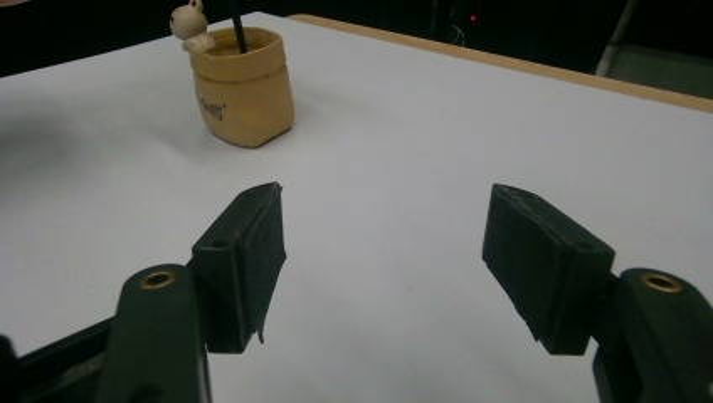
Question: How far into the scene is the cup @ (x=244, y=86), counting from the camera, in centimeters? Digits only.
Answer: 27.2

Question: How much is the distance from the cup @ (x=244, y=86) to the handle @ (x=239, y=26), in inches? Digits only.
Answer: 2.0

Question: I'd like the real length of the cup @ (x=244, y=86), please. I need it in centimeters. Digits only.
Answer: 10.8

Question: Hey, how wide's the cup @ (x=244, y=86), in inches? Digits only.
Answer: 3.0

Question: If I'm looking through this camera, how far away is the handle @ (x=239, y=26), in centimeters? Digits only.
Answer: 28.2

